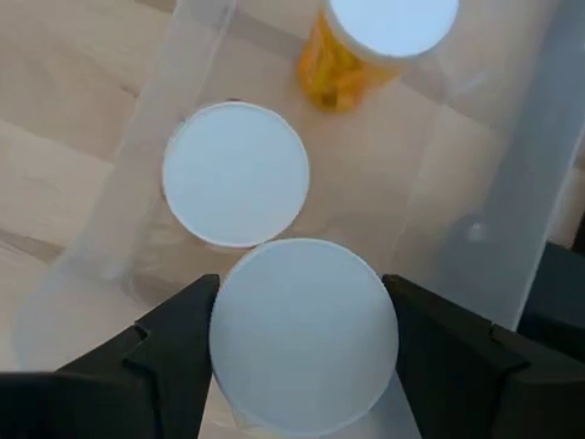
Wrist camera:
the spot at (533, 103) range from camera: 216 mm.
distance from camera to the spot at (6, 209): 171 mm.
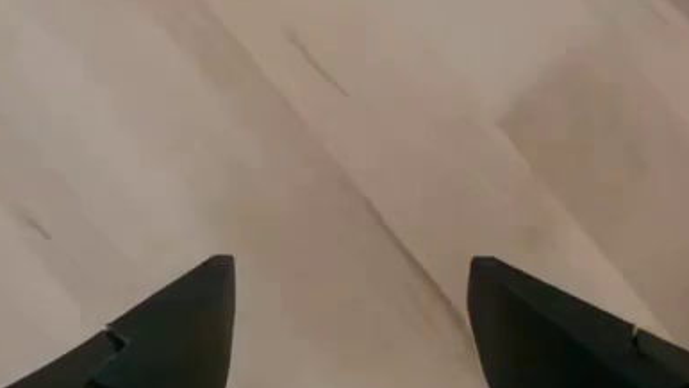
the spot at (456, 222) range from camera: 179 mm.
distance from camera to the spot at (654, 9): 183 mm.
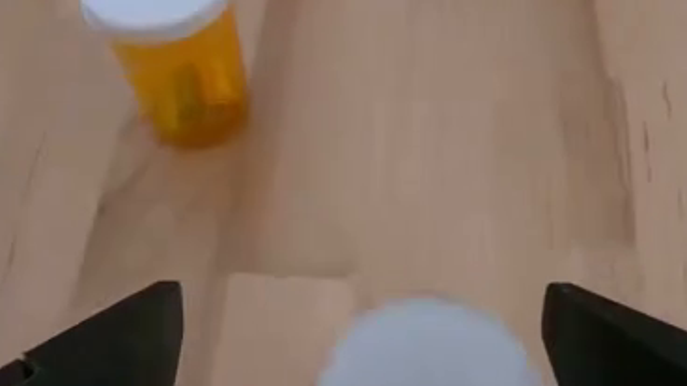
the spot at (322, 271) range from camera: 197 mm.
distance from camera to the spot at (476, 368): 115 mm.
